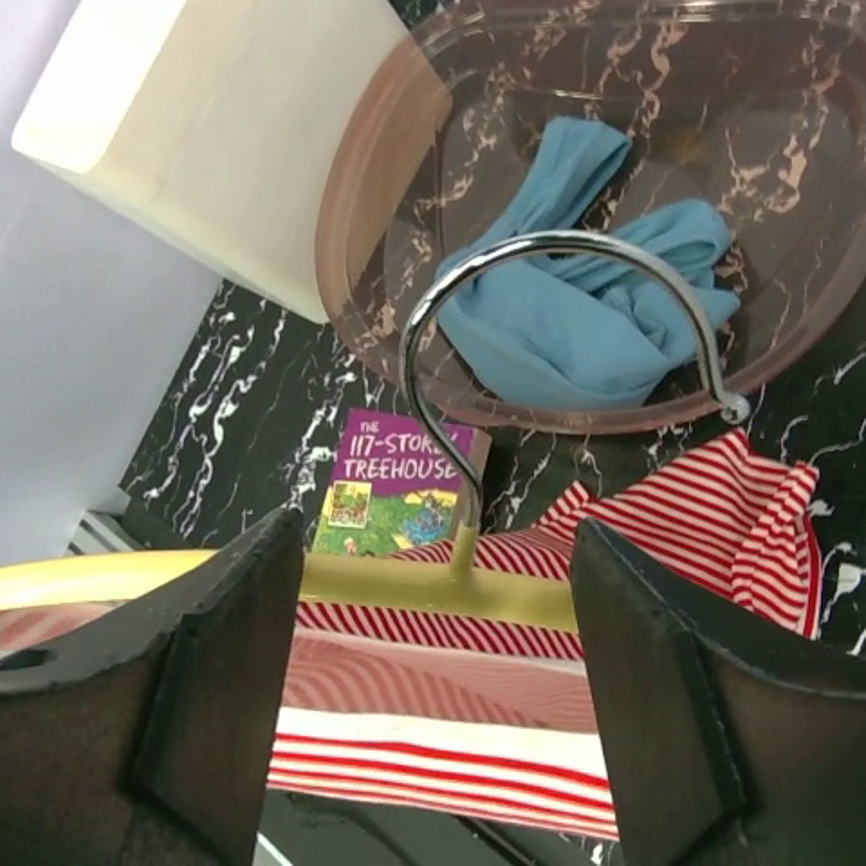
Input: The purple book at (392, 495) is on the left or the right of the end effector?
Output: Left
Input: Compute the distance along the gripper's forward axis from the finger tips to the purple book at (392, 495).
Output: 25.8 centimeters
